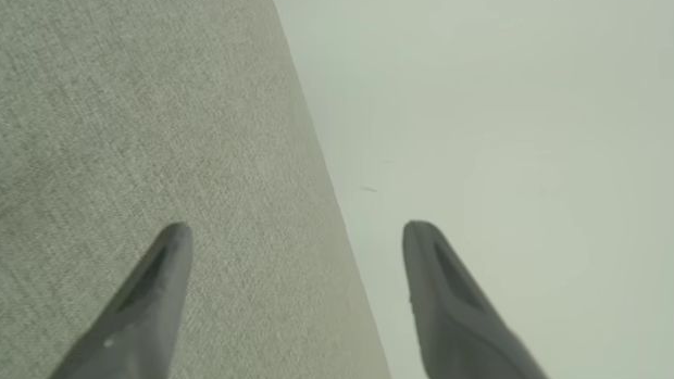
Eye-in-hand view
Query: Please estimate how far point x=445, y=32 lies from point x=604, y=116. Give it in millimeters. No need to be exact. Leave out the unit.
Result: 205
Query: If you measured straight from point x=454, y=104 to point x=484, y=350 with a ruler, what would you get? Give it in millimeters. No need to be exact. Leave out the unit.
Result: 578
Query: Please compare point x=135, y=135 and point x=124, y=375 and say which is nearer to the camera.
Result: point x=124, y=375
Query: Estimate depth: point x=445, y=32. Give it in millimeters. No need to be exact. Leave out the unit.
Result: 593
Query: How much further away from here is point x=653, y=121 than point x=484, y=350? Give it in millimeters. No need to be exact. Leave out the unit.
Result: 540
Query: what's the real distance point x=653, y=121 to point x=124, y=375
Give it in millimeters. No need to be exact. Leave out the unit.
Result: 671
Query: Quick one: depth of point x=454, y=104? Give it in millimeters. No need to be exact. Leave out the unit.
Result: 630
